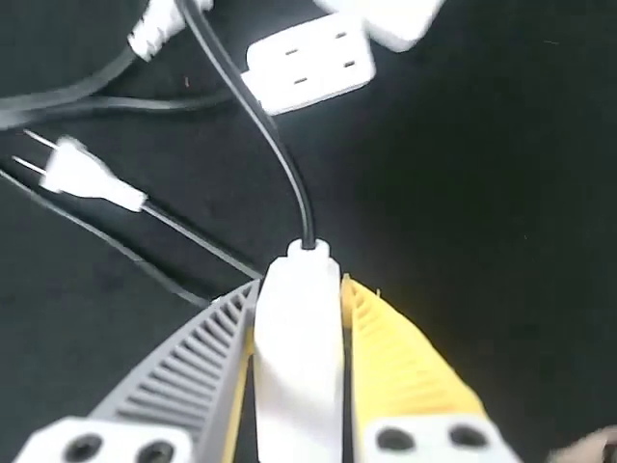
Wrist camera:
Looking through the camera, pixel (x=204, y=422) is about 81 millimeters away.
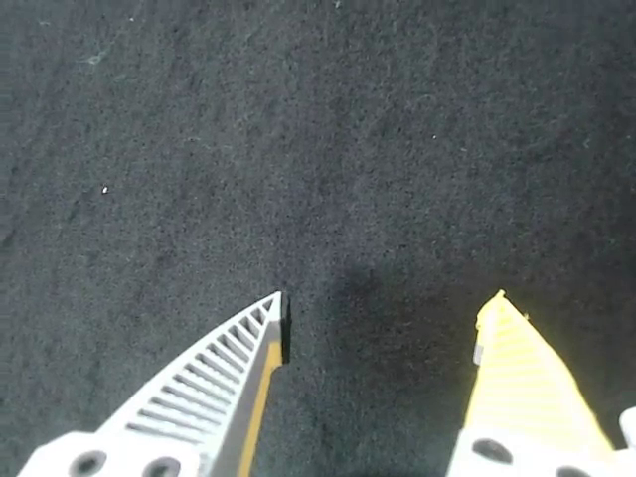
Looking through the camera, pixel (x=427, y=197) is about 139 millimeters away.
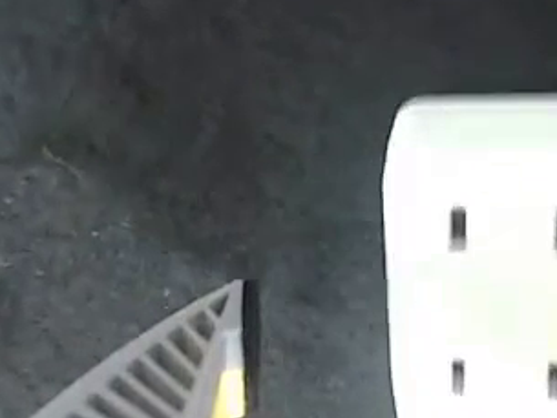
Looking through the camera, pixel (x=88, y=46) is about 128 millimeters away.
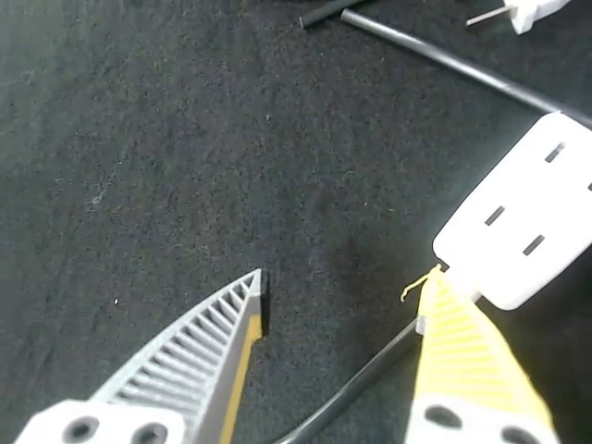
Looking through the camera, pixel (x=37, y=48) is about 245 millimeters away.
